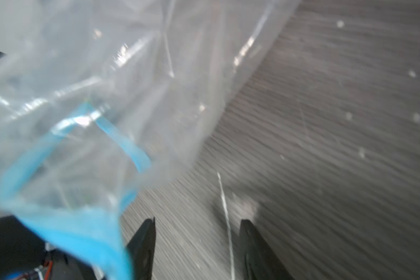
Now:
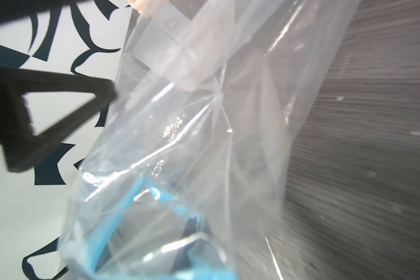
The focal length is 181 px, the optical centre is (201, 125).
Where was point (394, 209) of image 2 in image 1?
[368, 155]
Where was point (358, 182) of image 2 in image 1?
[338, 124]
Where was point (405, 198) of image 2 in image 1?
[384, 144]
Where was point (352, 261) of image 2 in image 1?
[307, 202]
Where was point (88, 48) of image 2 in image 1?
out of view
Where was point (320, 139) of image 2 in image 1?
[308, 71]
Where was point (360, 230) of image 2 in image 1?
[324, 173]
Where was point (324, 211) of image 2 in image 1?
[291, 152]
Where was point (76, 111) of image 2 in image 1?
moved
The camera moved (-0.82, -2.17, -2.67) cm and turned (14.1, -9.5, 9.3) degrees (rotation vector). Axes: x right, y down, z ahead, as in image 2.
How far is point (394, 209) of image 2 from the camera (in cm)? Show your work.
Match in image 1: (368, 155)
Lens distortion: small, but non-square pixels can throw off triangulation
Depth by eye ≈ 8.7 cm
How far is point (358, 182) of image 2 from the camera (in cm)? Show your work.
Match in image 1: (338, 124)
Lens distortion: small
Corrected for the turn = (338, 124) rotated by (-14.1, 9.5, -9.3) degrees = (397, 144)
Shift in x = 397 - 358 = 39 px
Pixels from centre = 397 - 201 = 196 px
Depth = (focal length * move right - pixels from centre * move ahead) / shift = (181 * (-0.82) - 196 * (-2.67)) / 39 = (-148.42 - (-523.32)) / 39 = 374.9 / 39 = 9.6 cm
